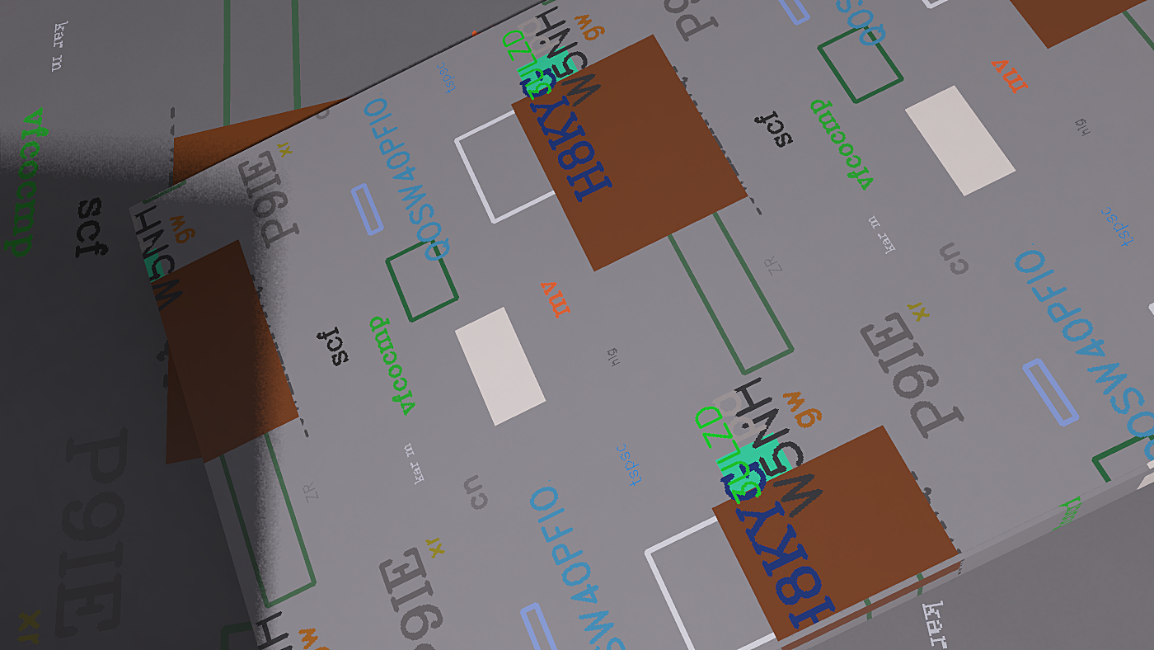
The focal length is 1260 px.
<question>How far back from point (x=993, y=332) is point (x=393, y=106) along the optical axis?</question>
<answer>I'd say 5.2 centimetres.</answer>
<question>Where along the depth axis is point (x=642, y=421), counting from the camera?</question>
<answer>Approximately 24.9 centimetres.</answer>
<question>Is the gap between the camera and point (x=373, y=229) smaller than 60 centimetres? Yes or no?</question>
<answer>yes</answer>
<question>What depth would a depth sensor at the camera report for point (x=532, y=511)?</question>
<answer>Approximately 24.6 centimetres.</answer>
<question>between point (x=784, y=619) and point (x=620, y=163) which is further from camera</question>
<answer>It would be point (x=620, y=163).</answer>
<question>Straight-line distance, point (x=993, y=332) to point (x=532, y=511)?</question>
<answer>~9.5 centimetres</answer>
